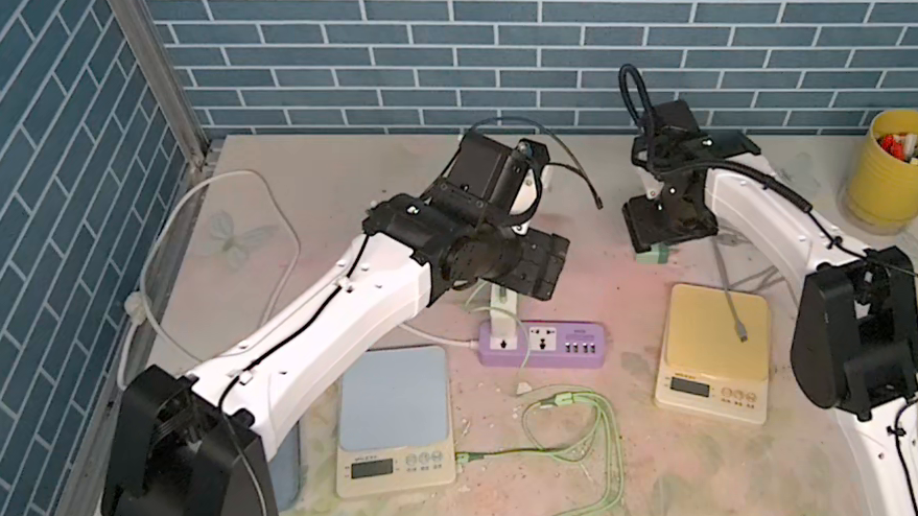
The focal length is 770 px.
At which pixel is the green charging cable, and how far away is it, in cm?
(601, 413), 93.2 cm
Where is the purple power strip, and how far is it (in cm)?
(540, 343), 97.3 cm
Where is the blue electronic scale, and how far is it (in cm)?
(392, 439), 89.5 cm
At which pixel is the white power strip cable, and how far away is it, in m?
(134, 299), 1.059 m
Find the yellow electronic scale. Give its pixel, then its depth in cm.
(709, 371), 96.2 cm
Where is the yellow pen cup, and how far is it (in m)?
(903, 160), 1.012 m
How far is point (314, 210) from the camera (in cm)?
114.3
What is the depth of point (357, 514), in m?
0.86
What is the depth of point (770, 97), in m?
1.21
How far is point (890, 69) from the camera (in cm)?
117.1
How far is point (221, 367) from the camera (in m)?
0.48
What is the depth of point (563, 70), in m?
1.16
